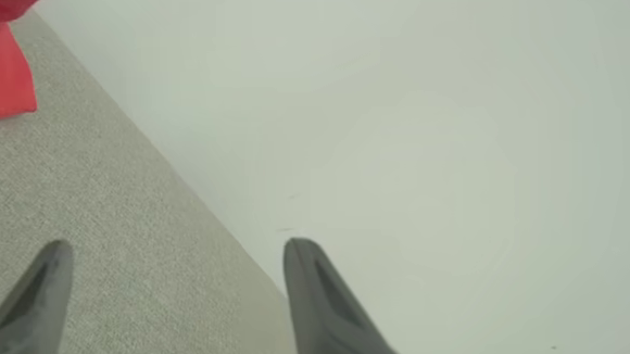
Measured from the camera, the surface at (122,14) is 55.3 cm away.
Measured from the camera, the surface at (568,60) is 65.7 cm away.
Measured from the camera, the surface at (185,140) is 61.8 cm away.
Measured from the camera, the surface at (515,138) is 68.4 cm away.
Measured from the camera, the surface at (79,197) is 28.4 cm away.
